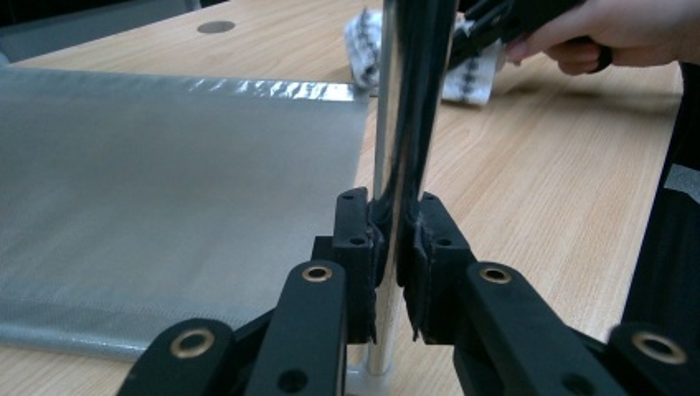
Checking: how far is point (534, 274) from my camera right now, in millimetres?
The camera is 198 mm from point (534, 274).
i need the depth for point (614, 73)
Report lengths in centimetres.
Looks like 37.7 cm.
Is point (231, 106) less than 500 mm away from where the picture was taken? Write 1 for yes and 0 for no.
1
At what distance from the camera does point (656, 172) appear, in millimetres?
Approximately 260 mm.
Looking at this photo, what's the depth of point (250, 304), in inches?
Estimated at 7.3 in.
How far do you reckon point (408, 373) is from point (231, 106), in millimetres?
About 273 mm apart.
